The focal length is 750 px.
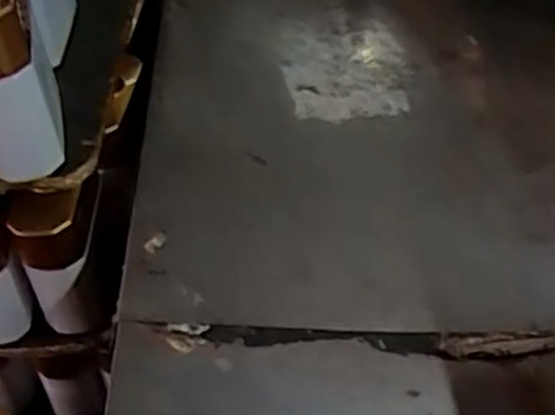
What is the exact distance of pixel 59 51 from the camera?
651 mm

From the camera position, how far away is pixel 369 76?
2.323ft

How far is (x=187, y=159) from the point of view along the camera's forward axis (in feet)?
2.036

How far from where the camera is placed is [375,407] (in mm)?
465

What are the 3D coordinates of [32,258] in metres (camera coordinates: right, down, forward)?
(-0.201, 0.042, 0.614)

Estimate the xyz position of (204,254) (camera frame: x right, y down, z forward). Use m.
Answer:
(-0.053, 0.034, 0.544)

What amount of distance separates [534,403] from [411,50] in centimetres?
41.4

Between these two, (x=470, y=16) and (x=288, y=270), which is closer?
(x=288, y=270)

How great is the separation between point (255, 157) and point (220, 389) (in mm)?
219

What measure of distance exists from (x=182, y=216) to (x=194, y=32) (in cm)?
27.6

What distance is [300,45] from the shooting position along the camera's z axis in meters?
0.750

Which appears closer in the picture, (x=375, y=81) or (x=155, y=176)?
(x=155, y=176)

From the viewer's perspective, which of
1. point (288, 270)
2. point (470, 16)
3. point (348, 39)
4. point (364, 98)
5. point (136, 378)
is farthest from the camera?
point (470, 16)

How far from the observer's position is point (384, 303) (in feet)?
1.680

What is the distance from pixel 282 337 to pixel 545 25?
1.705ft

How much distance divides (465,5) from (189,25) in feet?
1.000

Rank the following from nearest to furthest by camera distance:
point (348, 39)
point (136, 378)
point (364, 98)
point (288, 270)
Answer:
point (136, 378)
point (288, 270)
point (364, 98)
point (348, 39)

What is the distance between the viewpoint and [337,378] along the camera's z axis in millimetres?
479

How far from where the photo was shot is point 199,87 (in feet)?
2.303

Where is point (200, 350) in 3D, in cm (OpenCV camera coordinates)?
(-5.0, 9.3, 49.0)

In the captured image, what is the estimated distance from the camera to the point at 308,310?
50.7 cm

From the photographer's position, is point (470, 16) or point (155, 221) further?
point (470, 16)

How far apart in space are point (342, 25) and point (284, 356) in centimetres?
47.5
